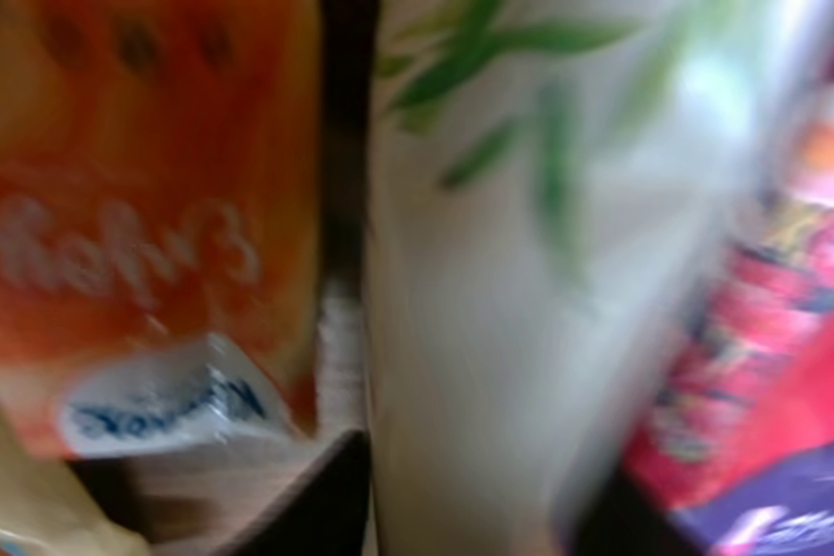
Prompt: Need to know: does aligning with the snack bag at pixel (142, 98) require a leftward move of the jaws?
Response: yes

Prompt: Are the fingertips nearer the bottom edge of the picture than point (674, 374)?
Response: yes

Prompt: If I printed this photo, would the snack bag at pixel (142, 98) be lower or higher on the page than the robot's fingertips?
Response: higher

